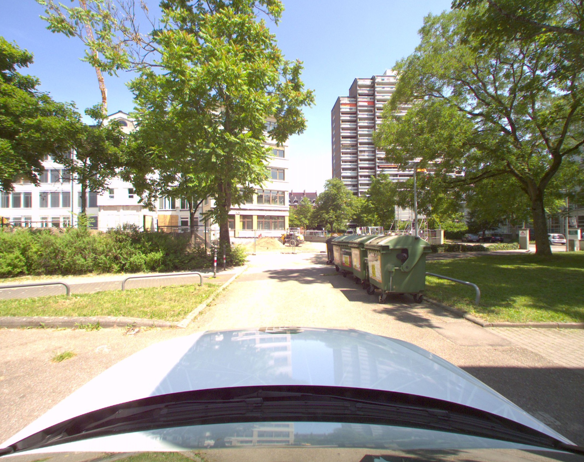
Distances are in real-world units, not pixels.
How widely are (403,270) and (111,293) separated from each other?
682 cm

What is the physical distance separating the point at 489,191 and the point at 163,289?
1945 centimetres

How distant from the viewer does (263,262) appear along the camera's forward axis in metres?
14.3

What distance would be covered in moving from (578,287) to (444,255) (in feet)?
33.6

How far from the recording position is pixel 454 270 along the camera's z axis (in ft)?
31.5

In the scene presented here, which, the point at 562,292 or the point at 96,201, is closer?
the point at 562,292

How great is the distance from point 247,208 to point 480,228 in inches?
1697

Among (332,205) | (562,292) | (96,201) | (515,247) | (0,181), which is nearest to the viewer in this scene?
(562,292)

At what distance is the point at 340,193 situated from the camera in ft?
173

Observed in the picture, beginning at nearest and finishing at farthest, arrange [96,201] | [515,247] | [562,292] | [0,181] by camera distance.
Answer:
[562,292], [0,181], [515,247], [96,201]

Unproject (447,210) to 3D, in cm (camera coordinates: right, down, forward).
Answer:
(1115, -150, 1934)

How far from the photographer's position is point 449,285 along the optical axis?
690cm

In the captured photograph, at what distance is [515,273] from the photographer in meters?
8.61

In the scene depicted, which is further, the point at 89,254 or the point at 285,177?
the point at 285,177

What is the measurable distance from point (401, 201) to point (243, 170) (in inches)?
411

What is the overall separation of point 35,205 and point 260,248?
41.7 metres

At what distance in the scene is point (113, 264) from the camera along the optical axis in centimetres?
938

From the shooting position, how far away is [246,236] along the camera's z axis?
39.9 m

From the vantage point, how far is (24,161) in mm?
9410

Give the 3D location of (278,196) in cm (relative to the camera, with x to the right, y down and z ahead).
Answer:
(-252, -568, 4320)

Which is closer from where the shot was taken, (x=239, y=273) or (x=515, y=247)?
(x=239, y=273)

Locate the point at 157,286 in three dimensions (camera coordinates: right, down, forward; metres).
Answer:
(-3.90, 1.58, 7.22)

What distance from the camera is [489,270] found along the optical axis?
31.2ft
